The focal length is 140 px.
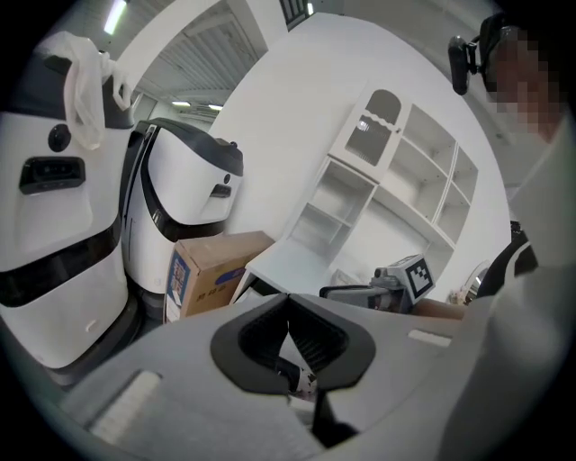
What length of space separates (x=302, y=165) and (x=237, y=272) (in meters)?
0.789

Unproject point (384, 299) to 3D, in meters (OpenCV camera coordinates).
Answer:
(0.144, 0.106, 0.164)

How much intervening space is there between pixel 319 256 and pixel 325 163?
542 mm

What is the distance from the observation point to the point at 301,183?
0.911 metres

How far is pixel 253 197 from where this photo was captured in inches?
39.49

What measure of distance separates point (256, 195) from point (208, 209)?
0.431m

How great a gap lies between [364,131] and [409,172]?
52.4 cm

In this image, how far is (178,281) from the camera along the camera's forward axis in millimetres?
389

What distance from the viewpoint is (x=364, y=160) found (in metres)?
0.587

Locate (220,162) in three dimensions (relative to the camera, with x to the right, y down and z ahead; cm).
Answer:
(-30.8, -30.0, 54.1)

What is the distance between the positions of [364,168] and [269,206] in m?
0.658

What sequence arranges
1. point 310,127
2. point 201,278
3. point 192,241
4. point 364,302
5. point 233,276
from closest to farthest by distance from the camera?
point 364,302
point 201,278
point 192,241
point 233,276
point 310,127

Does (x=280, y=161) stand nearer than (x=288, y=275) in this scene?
No

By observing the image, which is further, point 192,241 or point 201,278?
point 192,241

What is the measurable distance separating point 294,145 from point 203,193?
27.70 inches

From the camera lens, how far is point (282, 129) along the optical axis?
890 mm

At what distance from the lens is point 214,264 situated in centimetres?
41.6

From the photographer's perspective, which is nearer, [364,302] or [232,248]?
[364,302]

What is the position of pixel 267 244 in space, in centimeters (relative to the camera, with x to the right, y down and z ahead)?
(-12.7, 9.8, 83.5)

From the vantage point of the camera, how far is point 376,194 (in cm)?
74.0

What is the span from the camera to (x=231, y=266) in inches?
20.00

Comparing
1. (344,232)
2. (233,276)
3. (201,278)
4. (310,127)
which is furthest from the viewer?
(310,127)

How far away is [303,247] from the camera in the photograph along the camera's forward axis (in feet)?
2.706
